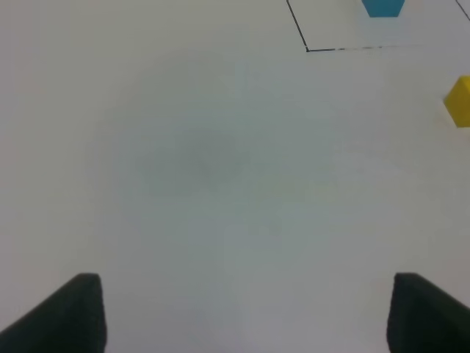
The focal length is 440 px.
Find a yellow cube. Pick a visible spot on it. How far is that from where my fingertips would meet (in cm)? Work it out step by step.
Where the fingertips would meet: at (251, 287), depth: about 12.4 cm
Yellow cube: at (459, 101), depth: about 46.7 cm
Ahead = object depth - fingertip depth = 46.7 - 12.4 = 34.3 cm
Right of the fingertips: about 22.6 cm
Down from the fingertips: about -11.0 cm
Distance = sqrt(ahead^2 + right^2 + down^2) = sqrt(34.3^2 + 22.6^2 + (-11.0)^2) = 42.5 cm
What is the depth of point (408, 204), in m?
0.42
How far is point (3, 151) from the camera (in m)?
0.41
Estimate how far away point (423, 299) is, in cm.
10.8
